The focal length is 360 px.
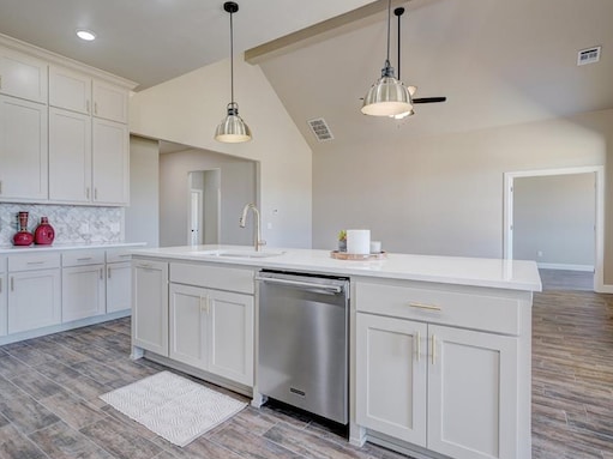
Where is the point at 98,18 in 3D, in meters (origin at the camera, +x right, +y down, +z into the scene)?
(-1.75, -1.78, 2.92)

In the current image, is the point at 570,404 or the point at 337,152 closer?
the point at 570,404

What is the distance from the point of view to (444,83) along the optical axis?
6034mm

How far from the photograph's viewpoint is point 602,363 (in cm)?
307

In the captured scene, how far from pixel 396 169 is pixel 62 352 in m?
6.45

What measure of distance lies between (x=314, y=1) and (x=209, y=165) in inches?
193

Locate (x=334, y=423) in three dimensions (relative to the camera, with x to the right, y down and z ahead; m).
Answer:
(0.15, 1.12, 2.10)

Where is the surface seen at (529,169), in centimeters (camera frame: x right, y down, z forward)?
(383, -104, 643)

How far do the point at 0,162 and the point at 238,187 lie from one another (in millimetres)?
4073

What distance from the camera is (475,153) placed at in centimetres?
686

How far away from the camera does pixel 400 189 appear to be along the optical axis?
7.55 metres

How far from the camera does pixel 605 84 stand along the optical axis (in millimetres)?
5503

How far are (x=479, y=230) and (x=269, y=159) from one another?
414 cm

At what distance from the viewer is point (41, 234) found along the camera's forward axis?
3701 millimetres

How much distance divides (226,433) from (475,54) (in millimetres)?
5882

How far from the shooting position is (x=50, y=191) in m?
3.64

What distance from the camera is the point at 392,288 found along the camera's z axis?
1774 millimetres

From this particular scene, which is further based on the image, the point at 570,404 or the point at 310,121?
the point at 310,121

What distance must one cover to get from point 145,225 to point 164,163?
9.92 ft

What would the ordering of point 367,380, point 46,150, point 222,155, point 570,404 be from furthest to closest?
1. point 222,155
2. point 46,150
3. point 570,404
4. point 367,380

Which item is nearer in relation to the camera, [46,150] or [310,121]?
[46,150]

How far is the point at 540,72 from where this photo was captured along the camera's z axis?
5.51 metres

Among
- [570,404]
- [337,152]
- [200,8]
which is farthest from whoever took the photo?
[337,152]
